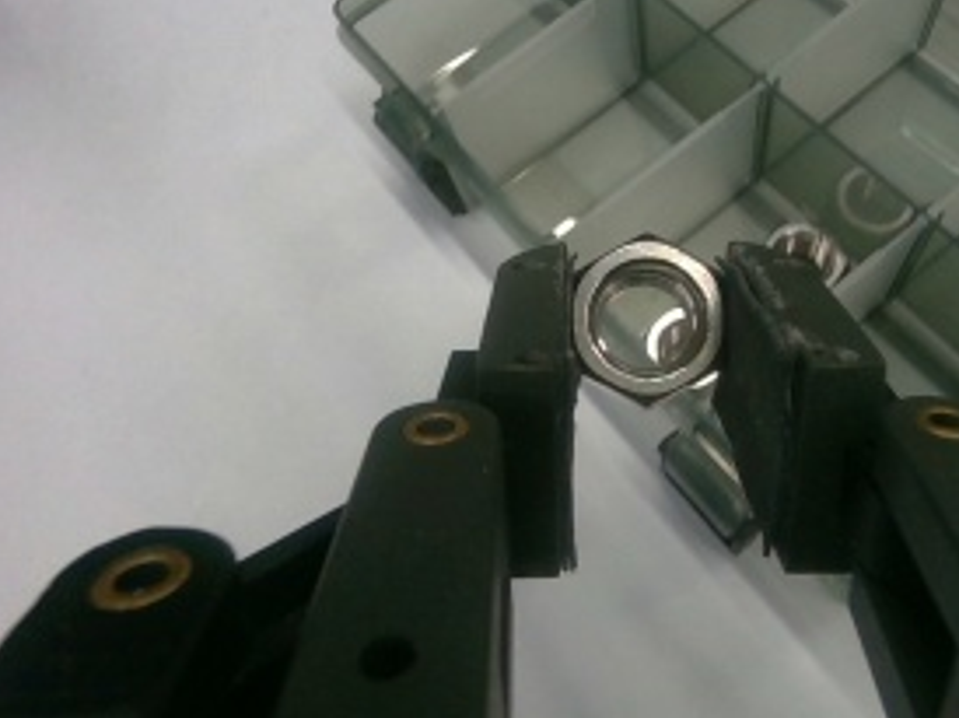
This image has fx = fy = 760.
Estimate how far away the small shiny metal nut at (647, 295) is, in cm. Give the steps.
Real span ≈ 2.0 cm
Edges: (647, 239), (647, 397)
Span in pixels = 397 - 239 = 158 px
Depth = focal length * real span / span in pixels = 760 * 2.0 / 158 = 9.6 cm
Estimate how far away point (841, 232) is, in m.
0.198
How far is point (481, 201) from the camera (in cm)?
21.7
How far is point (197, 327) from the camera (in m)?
0.217
